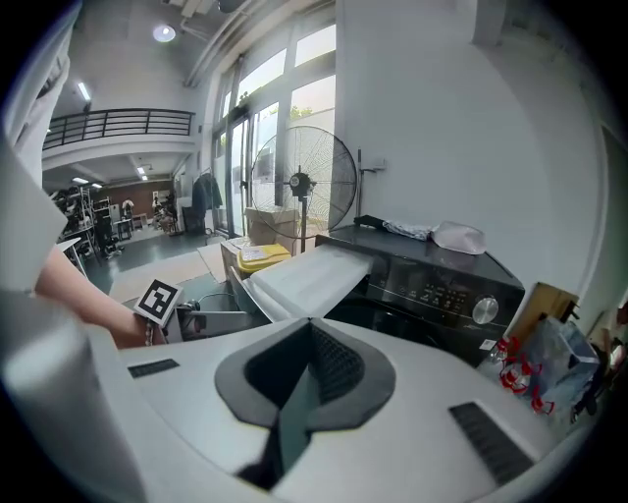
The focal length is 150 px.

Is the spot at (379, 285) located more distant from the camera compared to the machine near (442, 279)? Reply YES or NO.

YES.

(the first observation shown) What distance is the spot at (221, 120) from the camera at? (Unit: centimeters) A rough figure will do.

Approx. 259 centimetres.

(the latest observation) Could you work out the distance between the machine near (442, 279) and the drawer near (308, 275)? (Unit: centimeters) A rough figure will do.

Approx. 30 centimetres.

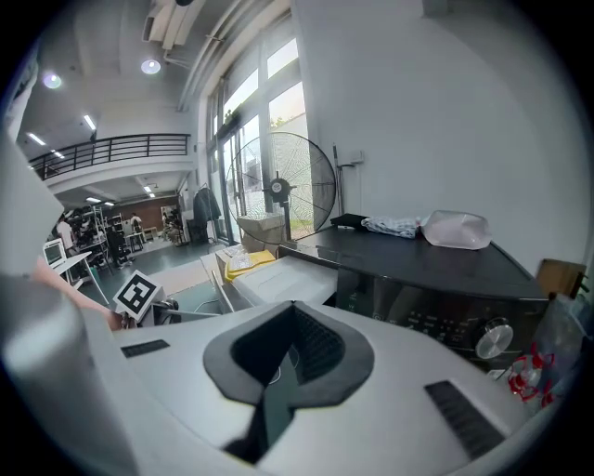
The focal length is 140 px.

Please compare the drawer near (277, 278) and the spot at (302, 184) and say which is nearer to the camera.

The drawer near (277, 278).

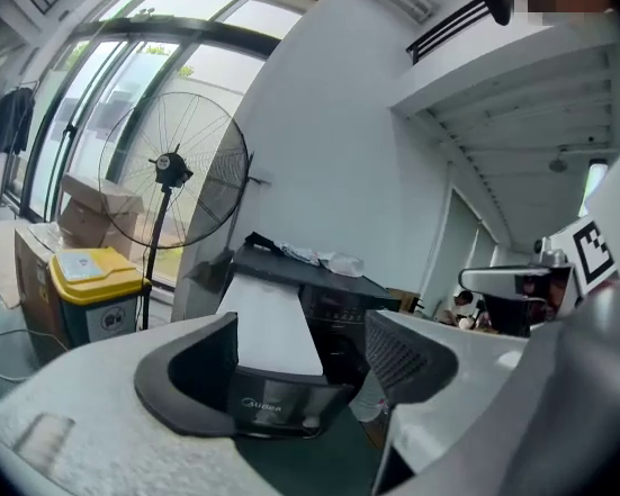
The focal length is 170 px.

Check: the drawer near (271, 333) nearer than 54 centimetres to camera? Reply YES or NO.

YES.

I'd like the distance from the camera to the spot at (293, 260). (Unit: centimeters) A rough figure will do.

Approx. 68 centimetres.

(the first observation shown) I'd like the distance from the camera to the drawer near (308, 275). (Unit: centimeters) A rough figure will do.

Approx. 32 centimetres.

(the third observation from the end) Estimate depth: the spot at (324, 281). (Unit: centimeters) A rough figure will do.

Approx. 30 centimetres.

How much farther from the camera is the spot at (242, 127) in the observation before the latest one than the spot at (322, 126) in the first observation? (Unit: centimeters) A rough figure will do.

73 centimetres.

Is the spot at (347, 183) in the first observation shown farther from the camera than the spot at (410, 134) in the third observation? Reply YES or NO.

NO.

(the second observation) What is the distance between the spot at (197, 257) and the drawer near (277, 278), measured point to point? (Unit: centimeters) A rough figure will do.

Approx. 321 centimetres.

